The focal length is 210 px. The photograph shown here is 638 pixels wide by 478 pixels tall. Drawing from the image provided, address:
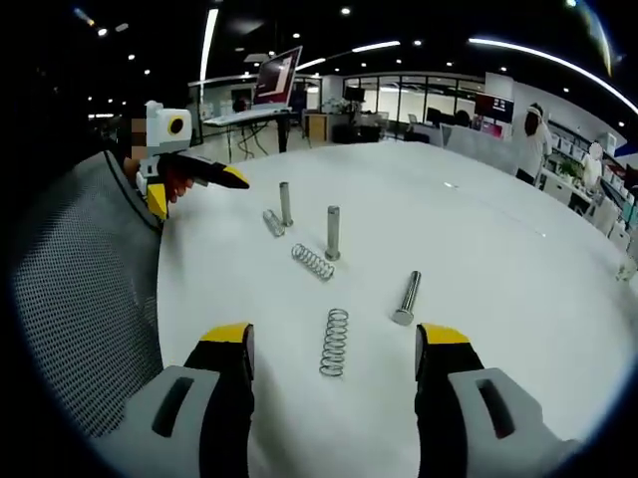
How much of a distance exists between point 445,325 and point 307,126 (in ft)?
17.861

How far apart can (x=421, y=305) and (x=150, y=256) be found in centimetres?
34.5

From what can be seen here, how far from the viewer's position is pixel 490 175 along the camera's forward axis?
0.614 meters

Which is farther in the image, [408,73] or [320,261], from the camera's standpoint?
[408,73]

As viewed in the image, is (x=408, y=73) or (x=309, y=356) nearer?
(x=309, y=356)

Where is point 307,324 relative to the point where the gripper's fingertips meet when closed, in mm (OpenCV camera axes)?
(-19, 8, 32)

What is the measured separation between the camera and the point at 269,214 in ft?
0.958

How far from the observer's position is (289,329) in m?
0.153

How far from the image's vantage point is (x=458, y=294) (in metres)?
0.175

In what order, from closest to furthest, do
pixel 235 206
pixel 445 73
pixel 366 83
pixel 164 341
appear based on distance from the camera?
pixel 164 341, pixel 235 206, pixel 445 73, pixel 366 83

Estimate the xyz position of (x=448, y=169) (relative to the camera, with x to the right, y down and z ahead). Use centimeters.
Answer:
(39.2, -21.6, 57.8)

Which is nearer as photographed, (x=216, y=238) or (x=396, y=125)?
(x=216, y=238)

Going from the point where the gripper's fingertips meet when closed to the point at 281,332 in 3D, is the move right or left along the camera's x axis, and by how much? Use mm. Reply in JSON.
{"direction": "left", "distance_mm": 39}

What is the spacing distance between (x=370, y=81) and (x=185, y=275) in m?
6.550

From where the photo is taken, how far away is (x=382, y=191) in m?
0.388

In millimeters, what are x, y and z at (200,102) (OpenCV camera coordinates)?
(-3558, -3811, 4294)

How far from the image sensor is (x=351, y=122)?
4455 millimetres

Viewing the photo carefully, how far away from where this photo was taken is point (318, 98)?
5.092m

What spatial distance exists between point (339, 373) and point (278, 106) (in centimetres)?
78.1

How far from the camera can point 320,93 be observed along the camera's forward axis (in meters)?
5.069

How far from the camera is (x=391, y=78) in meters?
4.318

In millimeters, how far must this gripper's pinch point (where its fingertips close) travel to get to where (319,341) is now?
27

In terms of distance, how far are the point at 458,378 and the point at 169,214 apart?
449 mm

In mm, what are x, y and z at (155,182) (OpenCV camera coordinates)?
(-190, -60, 172)

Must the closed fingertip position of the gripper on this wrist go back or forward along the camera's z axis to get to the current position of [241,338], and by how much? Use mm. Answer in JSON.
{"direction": "back", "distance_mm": 41}

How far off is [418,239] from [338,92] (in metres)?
6.540

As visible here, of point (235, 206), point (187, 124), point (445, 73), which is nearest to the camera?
point (187, 124)
